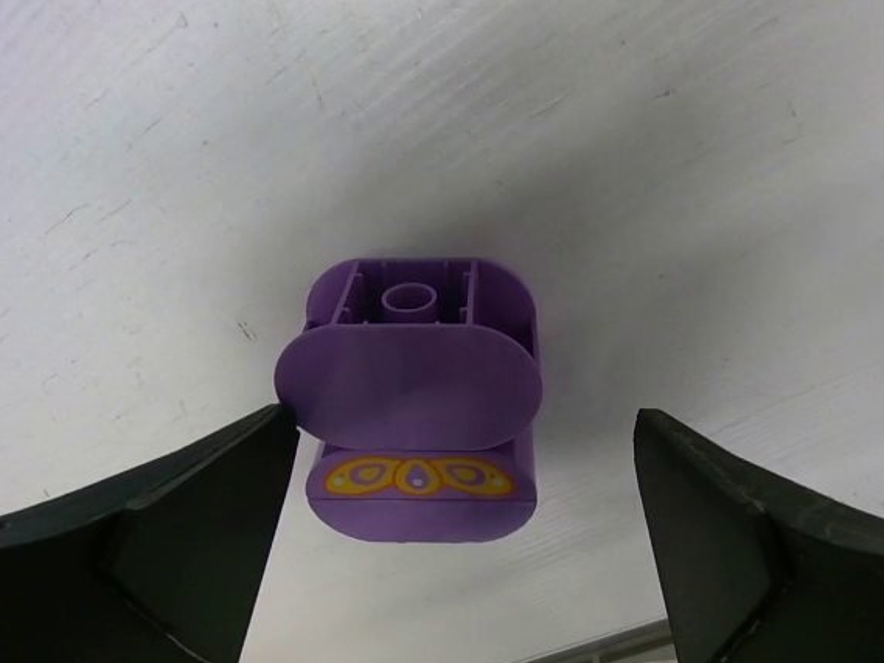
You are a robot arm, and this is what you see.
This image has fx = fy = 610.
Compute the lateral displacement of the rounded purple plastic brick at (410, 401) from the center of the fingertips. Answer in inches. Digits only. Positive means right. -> -0.5
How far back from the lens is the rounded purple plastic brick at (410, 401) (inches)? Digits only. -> 5.6
